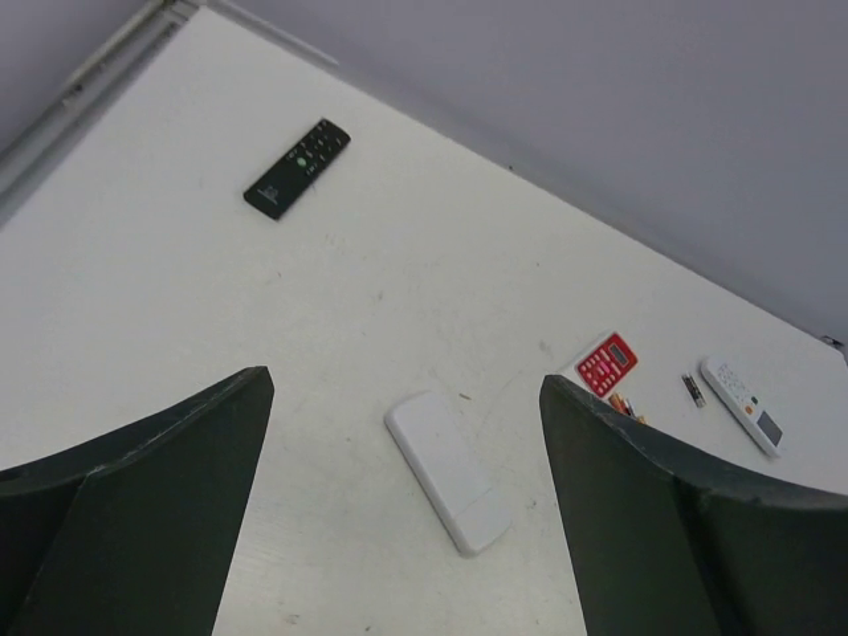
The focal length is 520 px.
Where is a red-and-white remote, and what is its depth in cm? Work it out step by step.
Location: (611, 358)
Endpoints: (590, 348), (620, 378)
Size in the image = sqrt((620 - 590)^2 + (378 - 348)^2) = 42 px
True size: about 4.6 cm
Depth = focal length * true size / size in the image = 520 * 4.6 / 42 = 57.0 cm
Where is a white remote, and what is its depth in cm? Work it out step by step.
Location: (746, 407)
Endpoints: (707, 358), (777, 445)
Size in the image = sqrt((777 - 707)^2 + (445 - 358)^2) = 112 px
True size: about 13.3 cm
Depth = focal length * true size / size in the image = 520 * 13.3 / 112 = 61.8 cm
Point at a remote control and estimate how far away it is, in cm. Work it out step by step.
Location: (278, 188)
Endpoints: (285, 155), (312, 183)
Size in the image = sqrt((312 - 285)^2 + (183 - 155)^2) = 39 px
True size: about 3.7 cm
Depth = focal length * true size / size in the image = 520 * 3.7 / 39 = 49.3 cm
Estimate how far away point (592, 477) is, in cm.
11.0
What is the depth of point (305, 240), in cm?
49.3
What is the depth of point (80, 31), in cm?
48.2
